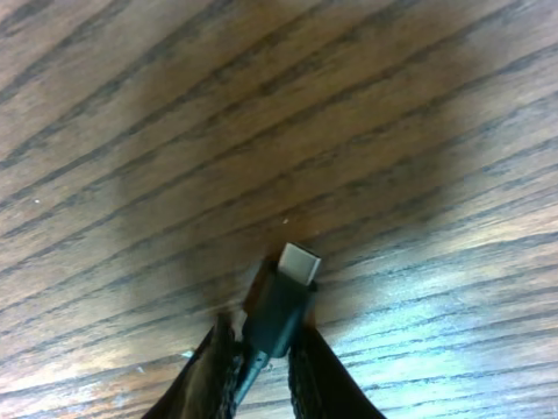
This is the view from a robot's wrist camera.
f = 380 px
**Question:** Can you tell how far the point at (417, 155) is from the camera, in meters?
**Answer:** The camera is 0.076 m from the point at (417, 155).

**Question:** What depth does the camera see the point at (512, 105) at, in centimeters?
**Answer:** Its depth is about 7.1 cm.

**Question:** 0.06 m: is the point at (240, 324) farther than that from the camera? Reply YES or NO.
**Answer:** YES.

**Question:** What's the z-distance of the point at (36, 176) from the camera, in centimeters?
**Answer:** Around 8.5 cm.

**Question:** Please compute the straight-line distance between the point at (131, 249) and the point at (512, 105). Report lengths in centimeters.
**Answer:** I'd say 8.7 cm.

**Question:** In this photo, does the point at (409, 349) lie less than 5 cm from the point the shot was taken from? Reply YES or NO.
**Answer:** NO.

